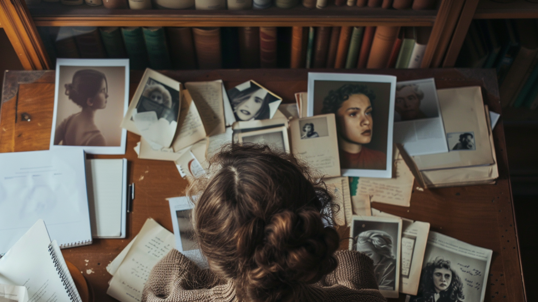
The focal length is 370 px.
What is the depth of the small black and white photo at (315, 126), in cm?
96.7
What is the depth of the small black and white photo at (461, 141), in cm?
97.6
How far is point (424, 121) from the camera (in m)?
0.99
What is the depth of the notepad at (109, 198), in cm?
91.6
